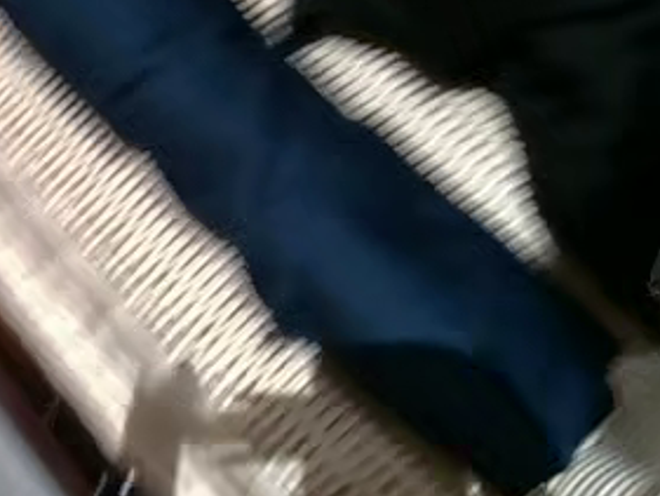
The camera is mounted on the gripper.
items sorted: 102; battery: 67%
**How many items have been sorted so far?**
102 items have been sorted.

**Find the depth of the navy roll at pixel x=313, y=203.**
~28.0 cm

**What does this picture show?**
It shows a close-up of dark blue and black material resting on a light, woven-looking surface.

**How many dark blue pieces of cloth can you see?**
I can see one dark blue piece of cloth.

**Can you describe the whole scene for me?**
A strip of dark blue cloth lies diagonally across a pale, ridged surface that looks like woven wicker. Black material fills the upper right, and a smooth cream-coloured edge runs along the lower left. The light is uneven, with bright patches on the weave and deep shadows elsewhere.

